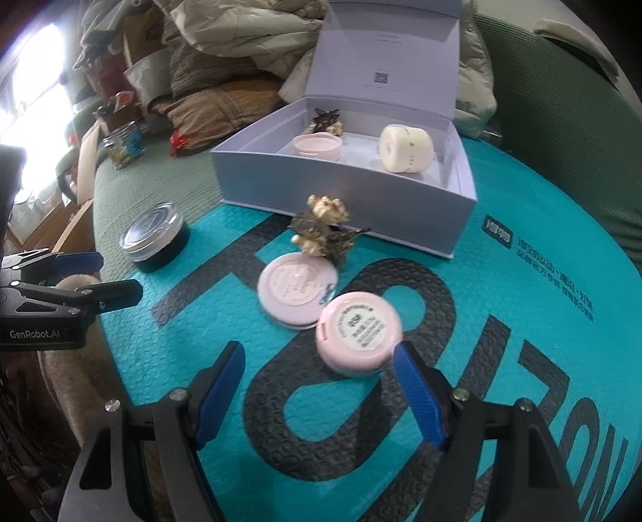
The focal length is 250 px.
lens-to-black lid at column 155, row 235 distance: 0.168 m.
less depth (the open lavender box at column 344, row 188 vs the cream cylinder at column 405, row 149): The open lavender box.
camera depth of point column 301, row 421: 0.120 m.
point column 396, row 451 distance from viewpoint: 0.108 m.
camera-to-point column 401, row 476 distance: 0.098 m.
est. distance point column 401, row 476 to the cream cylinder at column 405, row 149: 0.268 m.
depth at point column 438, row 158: 0.283 m.
